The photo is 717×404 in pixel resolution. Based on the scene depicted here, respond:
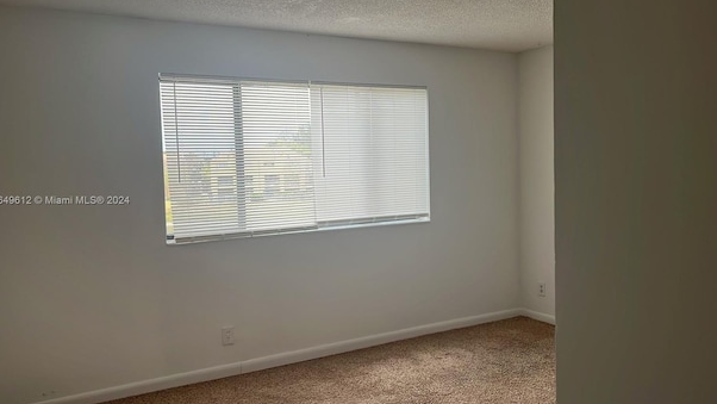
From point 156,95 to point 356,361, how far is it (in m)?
2.20

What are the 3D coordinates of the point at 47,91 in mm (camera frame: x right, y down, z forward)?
(-1756, -624, 3076)

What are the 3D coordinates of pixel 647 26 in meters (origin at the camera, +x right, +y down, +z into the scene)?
(0.59, -0.36, 1.12)

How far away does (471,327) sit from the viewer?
4.59 meters

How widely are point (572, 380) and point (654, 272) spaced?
1.22ft

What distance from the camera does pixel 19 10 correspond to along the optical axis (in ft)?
9.79

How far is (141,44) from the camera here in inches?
130

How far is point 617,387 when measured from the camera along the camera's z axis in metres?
1.24

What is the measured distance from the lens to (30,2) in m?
2.91

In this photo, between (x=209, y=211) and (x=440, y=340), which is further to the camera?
(x=440, y=340)

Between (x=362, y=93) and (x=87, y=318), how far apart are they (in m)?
2.37

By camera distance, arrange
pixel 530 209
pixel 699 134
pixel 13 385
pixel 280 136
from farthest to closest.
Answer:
pixel 530 209
pixel 280 136
pixel 13 385
pixel 699 134

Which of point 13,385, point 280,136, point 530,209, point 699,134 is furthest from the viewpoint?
point 530,209

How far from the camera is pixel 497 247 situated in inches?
189

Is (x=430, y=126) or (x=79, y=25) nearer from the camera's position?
(x=79, y=25)

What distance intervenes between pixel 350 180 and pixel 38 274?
2084 mm

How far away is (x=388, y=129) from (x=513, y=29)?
1.14 m

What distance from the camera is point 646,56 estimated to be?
1125mm

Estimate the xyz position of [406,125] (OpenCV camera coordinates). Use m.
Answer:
(0.38, -0.60, 4.28)

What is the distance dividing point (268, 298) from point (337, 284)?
535mm

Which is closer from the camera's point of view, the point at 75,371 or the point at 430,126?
the point at 75,371

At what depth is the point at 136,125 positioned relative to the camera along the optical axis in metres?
3.30

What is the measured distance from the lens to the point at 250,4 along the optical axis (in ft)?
9.91
